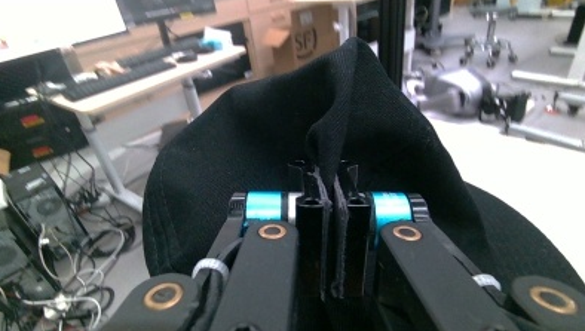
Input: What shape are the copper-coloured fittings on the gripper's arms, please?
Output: The copper-coloured fittings are round, like rings.
Input: Could you work out the distance between the spot at pixel column 466, row 97 and the black hat at column 270, row 159 (metres)? A rough figure will do. Digits only.
Output: 2.0
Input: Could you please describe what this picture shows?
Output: A two-fingered gripper is holding up a piece of black fabric that looks like a cap, in a cluttered room with desks, a keyboard, cables and a cardboard box in the background.
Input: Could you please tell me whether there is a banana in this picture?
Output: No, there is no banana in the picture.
Input: please estimate depth for the spot at pixel column 6, row 162
Give it in metres. A rough figure will do. Digits only.
Output: 2.0
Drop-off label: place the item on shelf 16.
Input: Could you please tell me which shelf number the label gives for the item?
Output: The label gives shelf 16.
